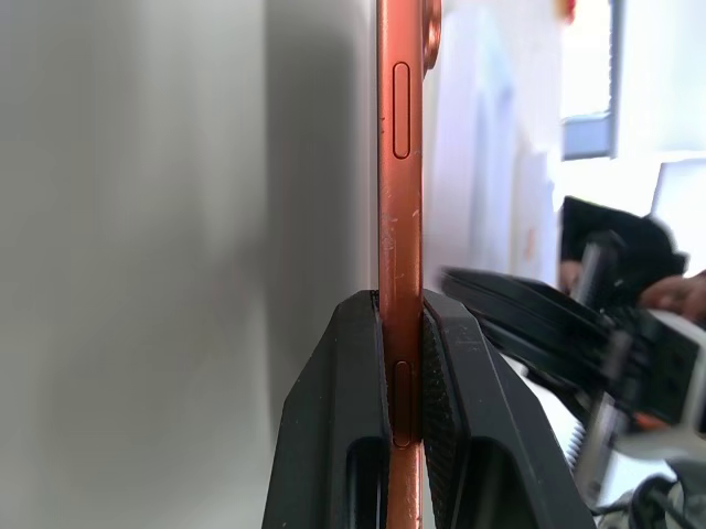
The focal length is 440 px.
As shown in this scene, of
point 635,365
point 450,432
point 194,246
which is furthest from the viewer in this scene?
point 635,365

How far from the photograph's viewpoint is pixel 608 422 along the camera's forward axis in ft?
0.582

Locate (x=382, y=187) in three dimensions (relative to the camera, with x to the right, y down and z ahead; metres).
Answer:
(0.006, -0.015, 0.083)

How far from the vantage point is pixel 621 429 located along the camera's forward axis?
0.177m

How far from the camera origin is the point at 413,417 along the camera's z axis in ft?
0.278

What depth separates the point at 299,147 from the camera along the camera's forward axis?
0.110 metres

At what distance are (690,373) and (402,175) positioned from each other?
0.161 meters

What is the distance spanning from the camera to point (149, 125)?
77 millimetres

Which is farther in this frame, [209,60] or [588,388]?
[588,388]

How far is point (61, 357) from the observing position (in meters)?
0.067

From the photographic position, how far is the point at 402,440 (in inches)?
3.35

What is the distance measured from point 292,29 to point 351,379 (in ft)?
0.285

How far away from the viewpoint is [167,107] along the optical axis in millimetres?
80

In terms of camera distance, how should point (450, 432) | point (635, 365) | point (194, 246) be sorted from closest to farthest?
point (450, 432)
point (194, 246)
point (635, 365)

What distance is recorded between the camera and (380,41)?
80 mm

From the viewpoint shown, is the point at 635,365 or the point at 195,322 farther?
the point at 635,365

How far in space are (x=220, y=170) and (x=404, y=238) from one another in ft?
0.133

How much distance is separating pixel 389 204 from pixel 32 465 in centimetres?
7.2

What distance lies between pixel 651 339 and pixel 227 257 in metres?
0.174

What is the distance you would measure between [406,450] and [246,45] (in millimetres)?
92

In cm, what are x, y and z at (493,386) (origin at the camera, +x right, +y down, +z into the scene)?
(2.1, 1.8, 6.5)

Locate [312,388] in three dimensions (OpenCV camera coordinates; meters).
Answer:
(-0.006, 0.019, 0.067)

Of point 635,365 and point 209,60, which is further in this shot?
point 635,365
